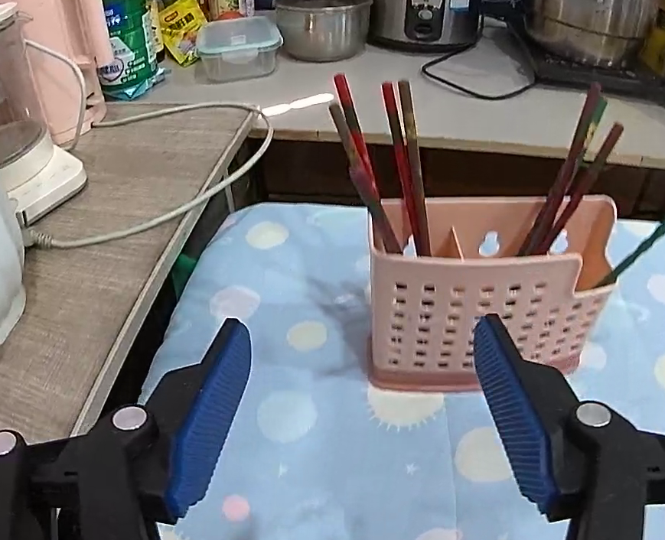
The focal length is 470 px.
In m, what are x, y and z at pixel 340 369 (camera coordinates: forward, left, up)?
(0.392, -0.006, -0.084)

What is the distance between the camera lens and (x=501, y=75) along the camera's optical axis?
748 millimetres

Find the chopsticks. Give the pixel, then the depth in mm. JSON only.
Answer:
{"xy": [401, 164], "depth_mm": 304}

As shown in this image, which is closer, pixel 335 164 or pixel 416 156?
pixel 416 156

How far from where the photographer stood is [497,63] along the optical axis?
31.33 inches

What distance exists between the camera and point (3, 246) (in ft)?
0.959

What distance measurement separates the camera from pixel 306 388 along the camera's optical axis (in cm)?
38.0

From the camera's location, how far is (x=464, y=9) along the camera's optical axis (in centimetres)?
75.3

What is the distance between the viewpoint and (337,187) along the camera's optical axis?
0.784 metres

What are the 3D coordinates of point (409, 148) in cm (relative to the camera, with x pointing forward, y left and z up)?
(29.5, -5.0, 7.9)

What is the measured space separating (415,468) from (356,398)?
0.250 ft

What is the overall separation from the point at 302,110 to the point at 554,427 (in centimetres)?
64.0

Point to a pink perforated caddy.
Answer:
(481,309)

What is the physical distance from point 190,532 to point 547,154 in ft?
1.976

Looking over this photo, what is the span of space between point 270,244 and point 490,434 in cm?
29.8

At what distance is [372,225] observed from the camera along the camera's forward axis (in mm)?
307

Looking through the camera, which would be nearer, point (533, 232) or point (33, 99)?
point (533, 232)

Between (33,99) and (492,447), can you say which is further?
(33,99)

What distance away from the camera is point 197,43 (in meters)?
0.708
